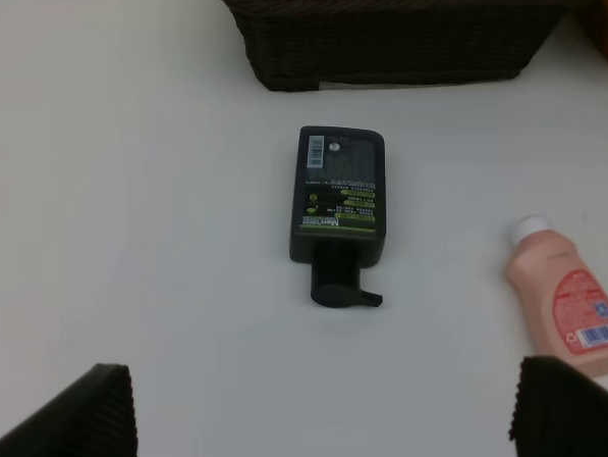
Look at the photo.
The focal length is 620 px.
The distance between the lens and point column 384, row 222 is 41.0 centimeters.
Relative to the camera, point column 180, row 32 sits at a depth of 56.1 centimeters.
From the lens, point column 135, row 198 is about 45.3 centimeters away.
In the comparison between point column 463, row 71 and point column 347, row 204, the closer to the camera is point column 347, row 204.
